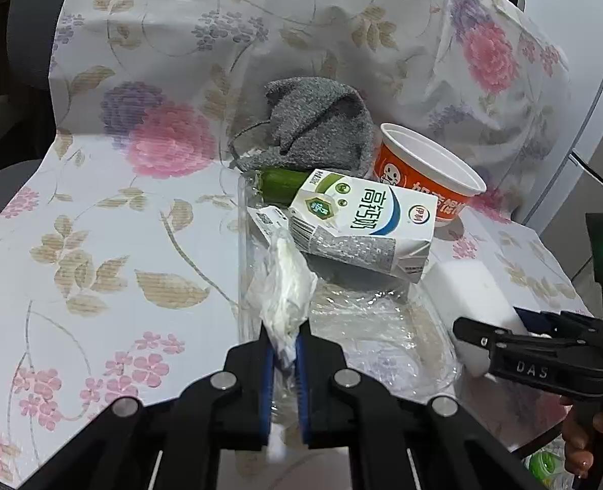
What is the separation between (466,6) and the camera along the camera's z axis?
29.0 cm

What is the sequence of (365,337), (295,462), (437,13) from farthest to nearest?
(437,13)
(365,337)
(295,462)

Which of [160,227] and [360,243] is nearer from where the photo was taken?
[360,243]

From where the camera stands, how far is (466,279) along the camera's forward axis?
0.24m

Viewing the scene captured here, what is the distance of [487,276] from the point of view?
0.835 ft

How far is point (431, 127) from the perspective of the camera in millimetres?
385

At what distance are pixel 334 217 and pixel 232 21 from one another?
0.23 metres

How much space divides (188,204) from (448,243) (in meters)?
0.29

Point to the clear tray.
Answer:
(365, 334)

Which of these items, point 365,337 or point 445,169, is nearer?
point 365,337

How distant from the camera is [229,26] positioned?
0.833ft

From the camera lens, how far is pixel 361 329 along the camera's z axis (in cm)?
20.8

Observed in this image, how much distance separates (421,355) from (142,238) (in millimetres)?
235

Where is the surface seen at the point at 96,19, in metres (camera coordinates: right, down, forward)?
(-0.211, -0.239, 0.210)

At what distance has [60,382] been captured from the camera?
0.424ft

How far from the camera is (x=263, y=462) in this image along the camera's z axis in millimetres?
132

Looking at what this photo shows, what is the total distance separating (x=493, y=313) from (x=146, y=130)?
39.9 centimetres

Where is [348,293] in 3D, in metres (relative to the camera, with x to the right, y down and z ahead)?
(0.035, 0.036, 0.229)

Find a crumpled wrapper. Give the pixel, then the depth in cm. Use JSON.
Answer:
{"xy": [284, 293], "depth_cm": 12.2}
